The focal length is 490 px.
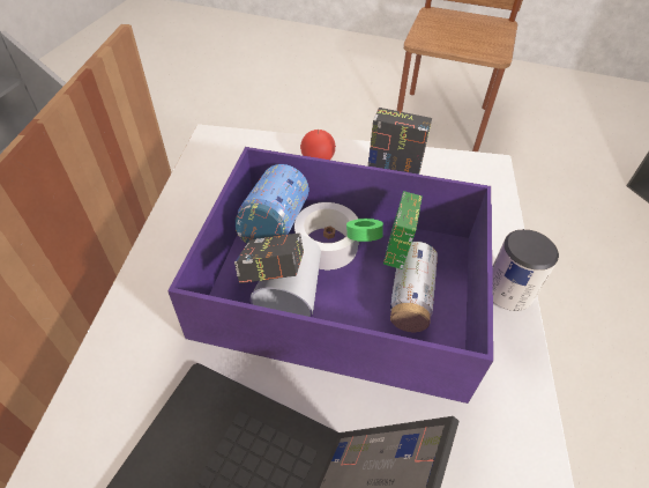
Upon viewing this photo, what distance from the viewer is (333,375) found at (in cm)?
67.4

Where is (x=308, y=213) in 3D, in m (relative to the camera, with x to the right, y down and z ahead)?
(-0.025, -0.051, 0.801)

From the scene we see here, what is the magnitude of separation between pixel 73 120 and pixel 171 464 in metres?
0.54

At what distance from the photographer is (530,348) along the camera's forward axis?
2.324ft

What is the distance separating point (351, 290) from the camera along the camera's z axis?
761mm

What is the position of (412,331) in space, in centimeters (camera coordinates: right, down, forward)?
(12.8, 12.5, 70.8)

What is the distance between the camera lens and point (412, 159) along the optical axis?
813mm

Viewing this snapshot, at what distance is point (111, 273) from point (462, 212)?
671mm

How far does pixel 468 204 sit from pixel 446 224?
60 mm

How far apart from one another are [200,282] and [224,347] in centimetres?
9.9

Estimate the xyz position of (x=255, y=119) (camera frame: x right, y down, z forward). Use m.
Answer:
(-0.342, -0.623, 2.401)

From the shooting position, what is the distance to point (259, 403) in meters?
0.63

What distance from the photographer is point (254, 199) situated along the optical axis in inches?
27.68

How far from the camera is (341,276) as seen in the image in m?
0.78

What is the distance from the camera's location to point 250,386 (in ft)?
2.16

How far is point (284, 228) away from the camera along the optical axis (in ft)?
2.32
